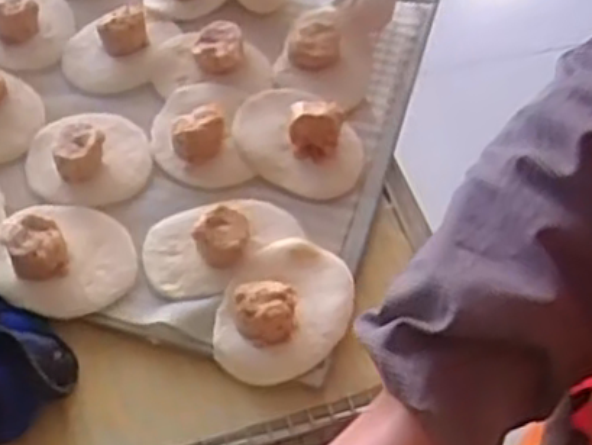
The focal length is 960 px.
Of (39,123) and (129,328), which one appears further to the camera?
(39,123)

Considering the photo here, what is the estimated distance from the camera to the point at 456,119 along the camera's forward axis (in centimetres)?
232.3

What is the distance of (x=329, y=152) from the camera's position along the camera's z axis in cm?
73.4

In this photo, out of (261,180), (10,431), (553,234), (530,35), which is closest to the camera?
(553,234)

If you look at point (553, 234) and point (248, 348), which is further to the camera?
point (248, 348)

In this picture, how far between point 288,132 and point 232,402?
219 millimetres

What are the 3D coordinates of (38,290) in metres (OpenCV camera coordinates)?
(-0.181, 0.048, 0.664)

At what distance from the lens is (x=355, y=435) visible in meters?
0.436

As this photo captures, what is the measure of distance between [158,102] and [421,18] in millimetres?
243

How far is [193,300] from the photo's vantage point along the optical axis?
0.663 m

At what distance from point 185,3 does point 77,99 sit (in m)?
0.138

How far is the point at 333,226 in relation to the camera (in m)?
0.707

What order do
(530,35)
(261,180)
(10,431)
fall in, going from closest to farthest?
(10,431)
(261,180)
(530,35)

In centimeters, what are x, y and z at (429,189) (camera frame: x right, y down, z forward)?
(30.2, -7.8, 222.9)

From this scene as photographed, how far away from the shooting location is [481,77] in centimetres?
233.0

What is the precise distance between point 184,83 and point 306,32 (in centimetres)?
11.0

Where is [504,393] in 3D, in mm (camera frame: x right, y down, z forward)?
(88, 73, 427)

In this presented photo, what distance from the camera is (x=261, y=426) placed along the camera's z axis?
0.624m

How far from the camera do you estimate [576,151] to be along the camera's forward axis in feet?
1.405

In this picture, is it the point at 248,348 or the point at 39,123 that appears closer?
the point at 248,348

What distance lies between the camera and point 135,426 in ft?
2.013

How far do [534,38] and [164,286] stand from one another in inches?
73.18

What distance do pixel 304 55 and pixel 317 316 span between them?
0.771ft
